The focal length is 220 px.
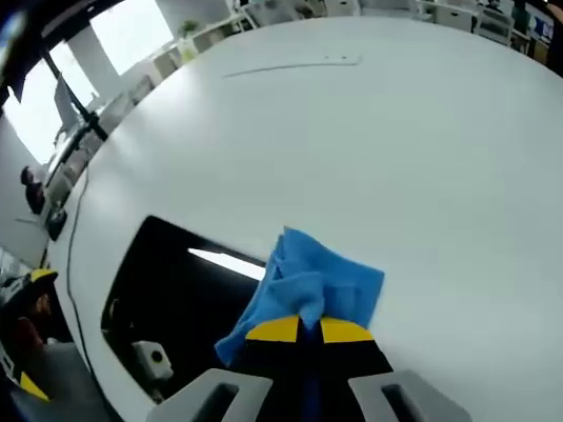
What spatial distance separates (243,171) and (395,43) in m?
0.458

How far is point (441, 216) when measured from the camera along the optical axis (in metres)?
0.135

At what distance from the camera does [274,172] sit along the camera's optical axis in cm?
20.5

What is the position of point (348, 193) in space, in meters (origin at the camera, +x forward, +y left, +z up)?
(0.170, -0.053, 0.014)

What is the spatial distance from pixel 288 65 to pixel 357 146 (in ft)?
0.903

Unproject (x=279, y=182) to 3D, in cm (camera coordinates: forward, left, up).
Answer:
(19.6, 0.2, 2.5)

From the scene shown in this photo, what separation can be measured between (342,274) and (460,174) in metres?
0.144

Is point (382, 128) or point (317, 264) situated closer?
point (317, 264)

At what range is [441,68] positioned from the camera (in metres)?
0.250

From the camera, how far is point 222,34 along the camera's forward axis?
2900 millimetres

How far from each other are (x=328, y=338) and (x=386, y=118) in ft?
0.720

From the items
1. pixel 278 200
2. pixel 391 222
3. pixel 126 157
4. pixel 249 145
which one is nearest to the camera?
pixel 391 222

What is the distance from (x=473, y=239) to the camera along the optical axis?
11.7cm

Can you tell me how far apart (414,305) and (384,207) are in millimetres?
75

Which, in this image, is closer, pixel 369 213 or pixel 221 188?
pixel 369 213

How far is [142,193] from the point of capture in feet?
0.868

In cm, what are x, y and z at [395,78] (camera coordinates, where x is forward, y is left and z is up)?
(25.1, -16.1, 19.7)

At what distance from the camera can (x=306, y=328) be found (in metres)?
0.097

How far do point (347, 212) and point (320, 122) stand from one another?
0.119 m

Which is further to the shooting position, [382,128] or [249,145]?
[249,145]

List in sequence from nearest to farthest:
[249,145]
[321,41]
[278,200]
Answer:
[278,200] → [249,145] → [321,41]

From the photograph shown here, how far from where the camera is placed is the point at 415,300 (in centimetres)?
11.3

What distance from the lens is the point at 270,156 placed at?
21.9cm
